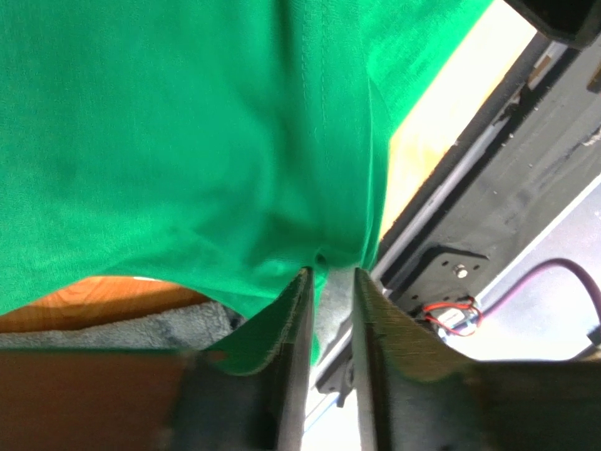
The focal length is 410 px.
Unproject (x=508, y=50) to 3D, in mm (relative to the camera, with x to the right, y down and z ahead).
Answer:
(106, -90, 199)

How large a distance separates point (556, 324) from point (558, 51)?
1.380ft

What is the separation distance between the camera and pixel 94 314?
227mm

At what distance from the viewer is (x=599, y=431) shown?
0.092ft

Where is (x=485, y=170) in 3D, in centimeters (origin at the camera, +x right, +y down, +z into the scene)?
(12.2, -3.7, 25.9)

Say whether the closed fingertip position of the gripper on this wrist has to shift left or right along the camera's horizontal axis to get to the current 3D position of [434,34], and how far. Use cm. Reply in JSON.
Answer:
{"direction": "right", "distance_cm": 4.5}

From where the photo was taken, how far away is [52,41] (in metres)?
0.115

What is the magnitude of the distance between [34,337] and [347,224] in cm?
15.4

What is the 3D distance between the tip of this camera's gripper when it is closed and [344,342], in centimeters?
21.5

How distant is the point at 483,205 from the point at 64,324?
0.884 ft

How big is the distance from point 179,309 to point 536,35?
0.245 m

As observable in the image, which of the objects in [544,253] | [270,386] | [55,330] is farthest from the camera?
[544,253]

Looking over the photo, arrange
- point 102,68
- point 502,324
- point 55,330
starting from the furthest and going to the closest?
point 502,324 → point 55,330 → point 102,68

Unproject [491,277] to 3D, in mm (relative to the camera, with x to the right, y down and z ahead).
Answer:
(173, 47, 354)

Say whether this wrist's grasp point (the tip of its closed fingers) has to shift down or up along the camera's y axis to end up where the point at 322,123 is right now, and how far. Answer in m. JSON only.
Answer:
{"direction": "up", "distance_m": 0.061}

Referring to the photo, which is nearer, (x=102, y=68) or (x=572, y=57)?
(x=102, y=68)

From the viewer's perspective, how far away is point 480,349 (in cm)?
47.0

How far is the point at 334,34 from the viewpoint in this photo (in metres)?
0.144

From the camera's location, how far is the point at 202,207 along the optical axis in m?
0.173

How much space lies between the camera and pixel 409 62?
0.575ft

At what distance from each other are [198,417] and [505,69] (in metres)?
0.227

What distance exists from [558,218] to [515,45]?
0.187 m

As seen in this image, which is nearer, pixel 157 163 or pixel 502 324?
pixel 157 163

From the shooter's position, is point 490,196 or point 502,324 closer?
point 490,196

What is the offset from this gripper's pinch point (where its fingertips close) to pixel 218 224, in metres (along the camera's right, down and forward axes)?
(-0.047, -0.021, 0.032)

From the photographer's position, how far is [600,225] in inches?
14.09

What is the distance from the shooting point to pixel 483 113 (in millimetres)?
247
